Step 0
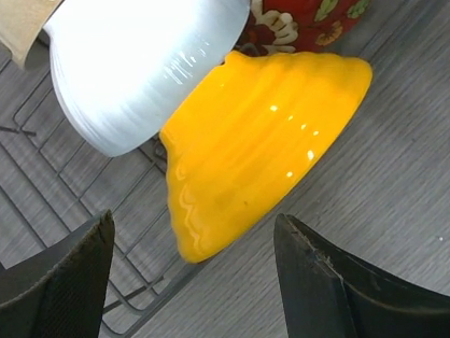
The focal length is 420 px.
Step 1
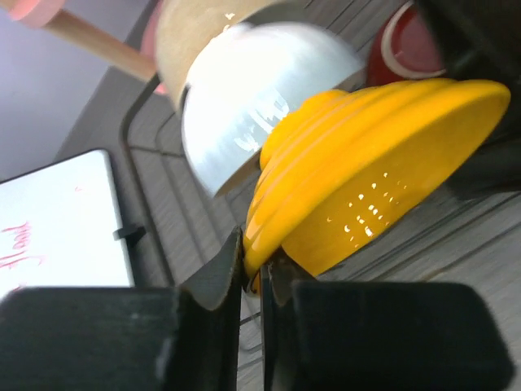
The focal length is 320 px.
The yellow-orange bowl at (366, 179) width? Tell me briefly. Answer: 87 mm
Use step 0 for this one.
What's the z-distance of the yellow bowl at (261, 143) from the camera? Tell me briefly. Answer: The camera is 167 mm from the yellow bowl at (261, 143).
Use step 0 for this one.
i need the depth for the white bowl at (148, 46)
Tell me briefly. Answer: Approximately 182 mm.
